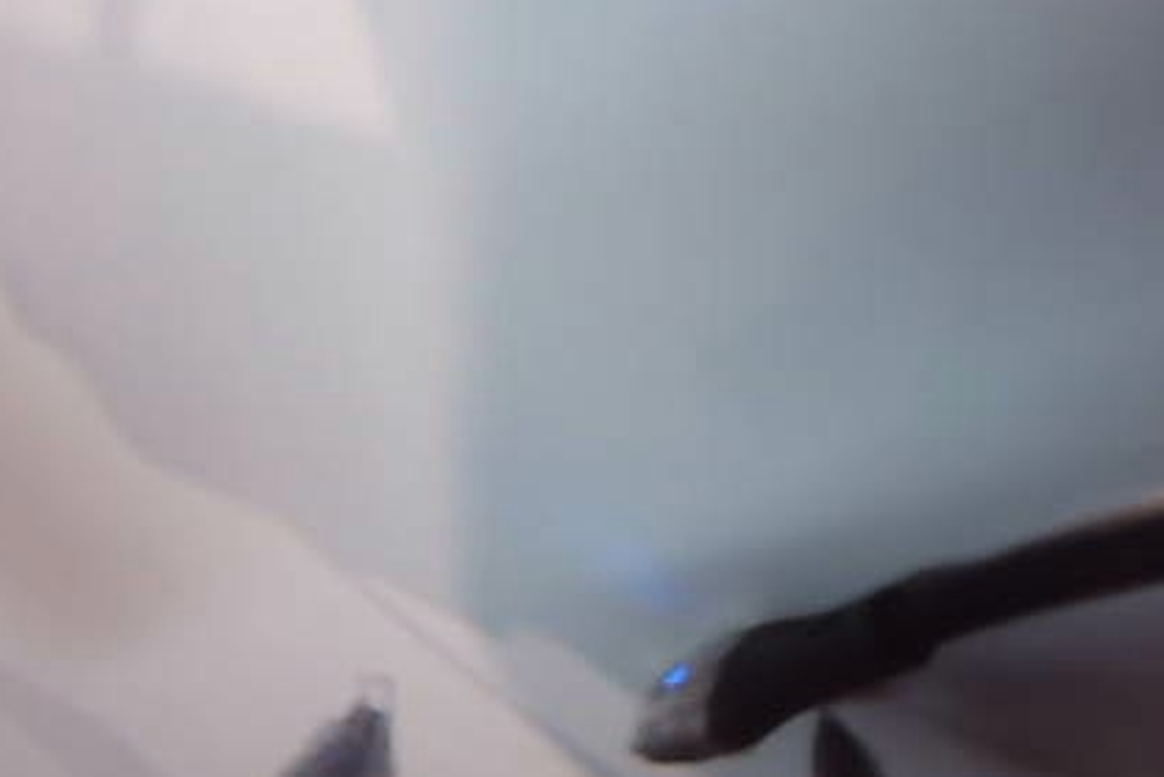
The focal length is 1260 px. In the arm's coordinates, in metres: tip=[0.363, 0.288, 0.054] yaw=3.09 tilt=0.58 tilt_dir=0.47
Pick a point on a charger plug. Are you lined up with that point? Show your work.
Charger plug: at (736, 680)
Spot straight below the gripper: (723, 529)
Gap right in the picture ≈ 0.006 m
Gap up in the picture ≈ -0.008 m
Picture right, in the arm's axes = (cos(yaw), sin(yaw)) = (cos(3.09), sin(3.09)) = (-0.999, 0.052)
Picture up, in the arm's axes = (-sin(yaw), cos(yaw)) = (-0.052, -0.999)
Move = gap right · picture right + gap up · picture up = 0.006 · (-0.999, 0.052) + (-0.008) · (-0.052, -0.999) = (-0.006, 0.008) m
Goal = tip + move = (0.363, 0.288) + (-0.006, 0.008) = (0.357, 0.296) m
Distance to move = √((-0.006)² + 0.008²) = 0.010 m
Lined up (within 0.02 m)? 0.010 < 0.02, so yes
